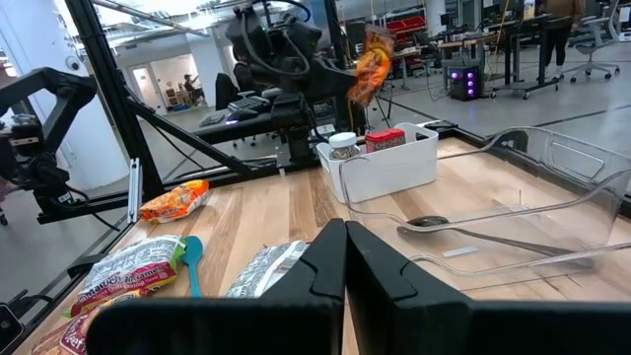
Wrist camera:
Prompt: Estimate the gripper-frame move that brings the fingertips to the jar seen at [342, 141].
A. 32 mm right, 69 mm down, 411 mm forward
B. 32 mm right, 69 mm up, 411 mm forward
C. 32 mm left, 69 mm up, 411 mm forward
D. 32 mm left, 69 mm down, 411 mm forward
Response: A.

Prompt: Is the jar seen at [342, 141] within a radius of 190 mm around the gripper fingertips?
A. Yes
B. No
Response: B.

